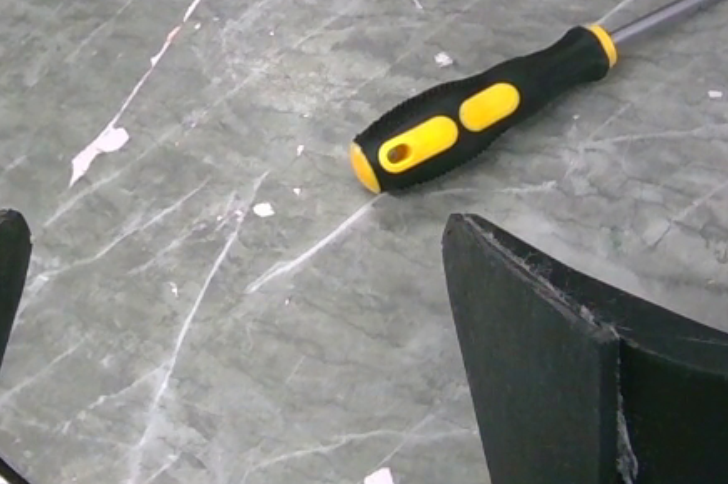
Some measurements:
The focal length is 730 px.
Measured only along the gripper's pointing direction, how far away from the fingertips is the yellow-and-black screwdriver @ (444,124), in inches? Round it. roughly 3 in
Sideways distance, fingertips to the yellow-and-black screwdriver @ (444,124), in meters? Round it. 0.07 m to the right
